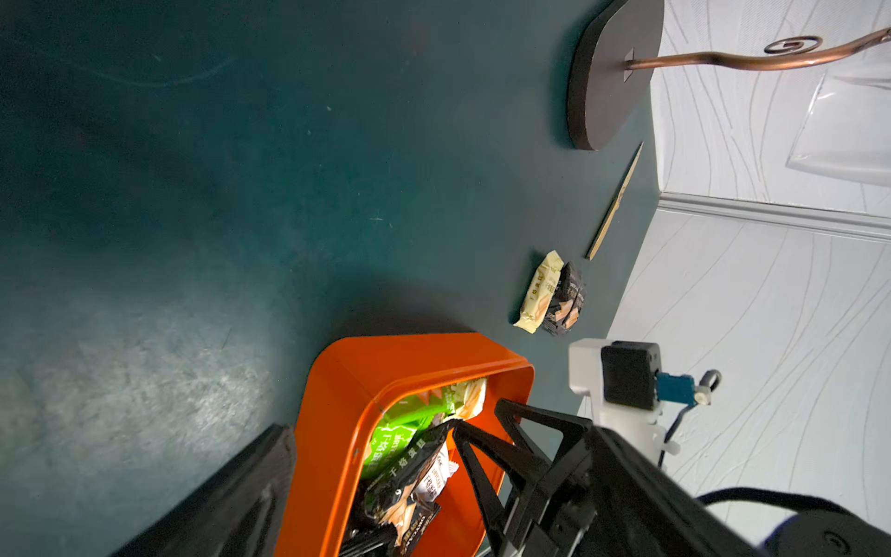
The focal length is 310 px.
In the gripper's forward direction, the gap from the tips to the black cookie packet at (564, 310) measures 26.2cm.
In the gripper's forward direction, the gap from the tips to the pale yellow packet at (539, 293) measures 23.0cm.
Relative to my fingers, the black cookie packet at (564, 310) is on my right.
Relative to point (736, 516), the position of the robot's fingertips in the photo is higher.
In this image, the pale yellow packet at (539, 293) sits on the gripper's right.
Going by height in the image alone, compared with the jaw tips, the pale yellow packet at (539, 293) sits higher.
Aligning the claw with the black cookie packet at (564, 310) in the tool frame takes 15.3cm right and 12.7cm down.
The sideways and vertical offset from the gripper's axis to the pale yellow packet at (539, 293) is 10.7cm right and 8.5cm down.
